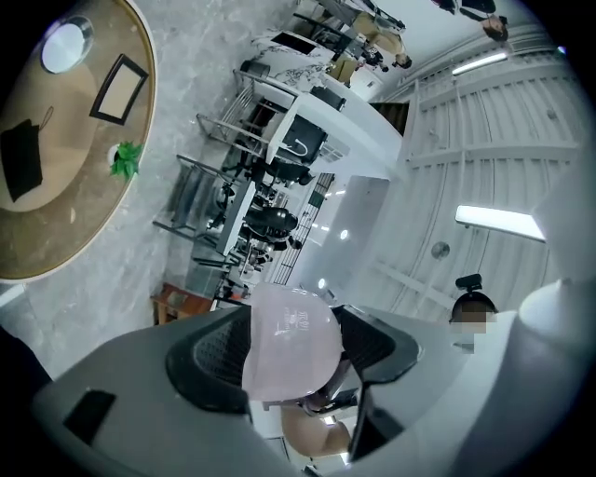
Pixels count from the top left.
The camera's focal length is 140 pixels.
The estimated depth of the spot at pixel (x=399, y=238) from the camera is 79 in.
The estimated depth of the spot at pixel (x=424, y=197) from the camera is 69 in.
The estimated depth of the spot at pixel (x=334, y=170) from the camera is 181 in.
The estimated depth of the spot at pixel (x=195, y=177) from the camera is 47 in.
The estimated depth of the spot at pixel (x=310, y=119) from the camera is 62 in.
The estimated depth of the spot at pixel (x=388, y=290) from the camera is 72 in.
